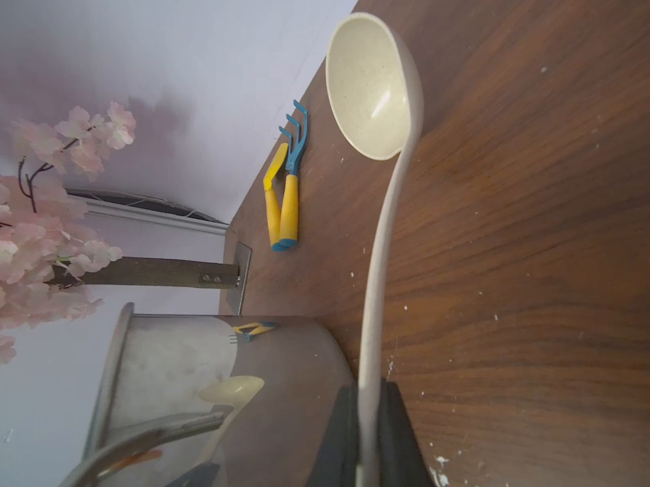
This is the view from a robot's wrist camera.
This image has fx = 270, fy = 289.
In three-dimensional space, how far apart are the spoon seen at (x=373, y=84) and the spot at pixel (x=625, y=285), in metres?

Roughly 0.167 m

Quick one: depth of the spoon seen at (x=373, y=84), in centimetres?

Roughly 17.9 cm

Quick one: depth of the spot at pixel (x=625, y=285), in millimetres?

Roughly 100 mm

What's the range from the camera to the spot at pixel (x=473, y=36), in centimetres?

Roughly 18.2 cm

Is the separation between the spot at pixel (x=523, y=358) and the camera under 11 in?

Yes

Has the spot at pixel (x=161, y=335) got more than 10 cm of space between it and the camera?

Yes

